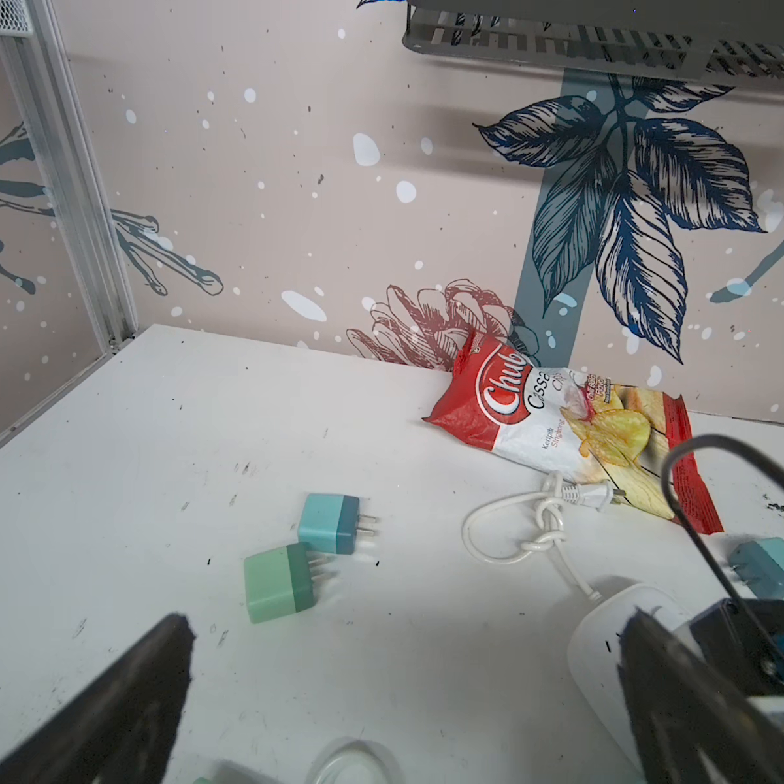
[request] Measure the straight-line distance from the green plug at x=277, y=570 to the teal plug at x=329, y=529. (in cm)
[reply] I get 4.9 cm.
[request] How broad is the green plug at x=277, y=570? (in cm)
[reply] Around 4.5 cm across.
